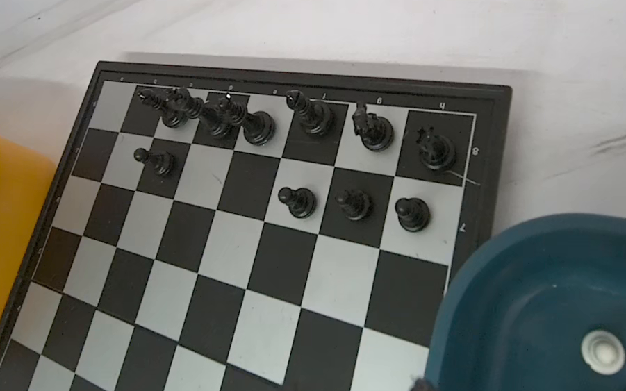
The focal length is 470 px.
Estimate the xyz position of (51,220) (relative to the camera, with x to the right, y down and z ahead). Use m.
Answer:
(-0.188, 0.014, 0.359)

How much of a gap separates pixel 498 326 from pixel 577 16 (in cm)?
15.7

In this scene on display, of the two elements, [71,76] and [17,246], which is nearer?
[17,246]

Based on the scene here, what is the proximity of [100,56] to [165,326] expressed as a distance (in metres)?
0.25

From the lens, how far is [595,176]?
8.40 inches

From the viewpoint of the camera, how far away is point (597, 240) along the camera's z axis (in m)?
0.16

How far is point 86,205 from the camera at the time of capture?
0.34 m

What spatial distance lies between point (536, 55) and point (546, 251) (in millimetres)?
113

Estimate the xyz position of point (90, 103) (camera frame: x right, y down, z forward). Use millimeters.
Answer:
(-170, -69, 372)

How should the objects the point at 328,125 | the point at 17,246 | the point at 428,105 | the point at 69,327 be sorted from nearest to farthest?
the point at 428,105 < the point at 328,125 < the point at 69,327 < the point at 17,246

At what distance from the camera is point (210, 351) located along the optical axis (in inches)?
10.62

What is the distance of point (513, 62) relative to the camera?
0.24 meters

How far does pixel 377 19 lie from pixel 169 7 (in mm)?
194

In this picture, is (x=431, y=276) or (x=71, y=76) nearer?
(x=431, y=276)

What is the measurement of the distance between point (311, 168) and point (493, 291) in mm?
115

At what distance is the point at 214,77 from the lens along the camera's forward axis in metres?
0.31

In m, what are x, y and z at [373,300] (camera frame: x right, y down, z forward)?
(0.030, 0.046, 0.232)

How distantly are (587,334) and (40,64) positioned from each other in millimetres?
486

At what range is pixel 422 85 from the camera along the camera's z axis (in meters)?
0.24

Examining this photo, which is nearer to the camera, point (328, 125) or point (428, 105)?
point (428, 105)

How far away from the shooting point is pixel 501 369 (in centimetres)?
21.3

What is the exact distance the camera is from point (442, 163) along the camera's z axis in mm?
225

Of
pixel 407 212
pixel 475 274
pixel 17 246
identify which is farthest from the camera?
pixel 17 246
